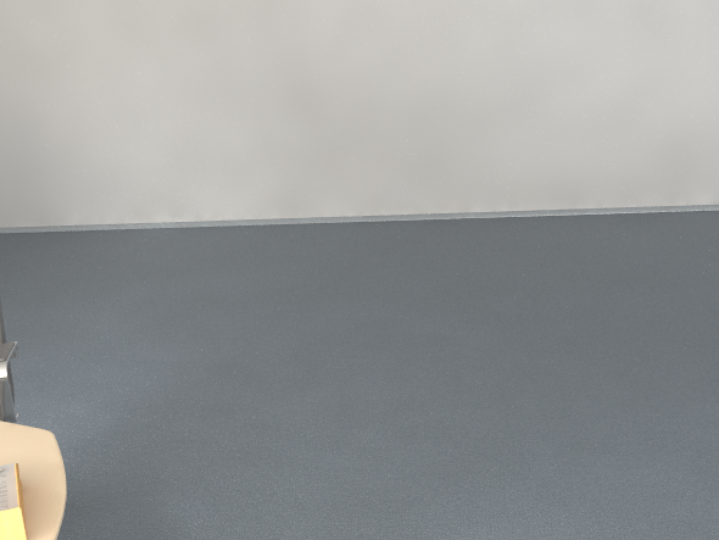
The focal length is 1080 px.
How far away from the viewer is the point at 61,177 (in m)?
7.14

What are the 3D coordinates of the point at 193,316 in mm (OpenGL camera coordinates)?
(-907, -252, -5890)

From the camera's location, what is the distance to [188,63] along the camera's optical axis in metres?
6.82

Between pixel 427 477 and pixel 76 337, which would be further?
pixel 76 337

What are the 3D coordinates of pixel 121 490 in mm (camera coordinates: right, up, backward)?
(-959, -886, -4364)

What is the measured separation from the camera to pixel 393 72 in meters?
6.80

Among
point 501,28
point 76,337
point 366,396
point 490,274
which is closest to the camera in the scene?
point 366,396

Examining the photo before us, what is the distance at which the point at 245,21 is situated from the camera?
6707 mm

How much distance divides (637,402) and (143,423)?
220 cm

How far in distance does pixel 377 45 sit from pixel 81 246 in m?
2.30

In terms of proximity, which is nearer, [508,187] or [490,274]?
[490,274]

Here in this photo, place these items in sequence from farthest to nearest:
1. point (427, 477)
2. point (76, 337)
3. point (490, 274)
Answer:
point (490, 274) > point (76, 337) > point (427, 477)

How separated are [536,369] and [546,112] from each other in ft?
7.53

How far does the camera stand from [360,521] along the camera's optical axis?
13.5 feet

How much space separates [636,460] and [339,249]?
9.09ft

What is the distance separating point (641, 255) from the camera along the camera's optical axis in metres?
6.42

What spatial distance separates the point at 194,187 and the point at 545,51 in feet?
7.98

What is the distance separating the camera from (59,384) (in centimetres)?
523

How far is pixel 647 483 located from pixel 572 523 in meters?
0.42

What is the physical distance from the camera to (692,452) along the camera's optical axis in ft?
14.6

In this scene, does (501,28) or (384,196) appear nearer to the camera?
(501,28)

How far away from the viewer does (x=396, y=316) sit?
5.78m

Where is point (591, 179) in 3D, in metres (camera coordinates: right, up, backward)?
(1.51, 0.59, -7.04)
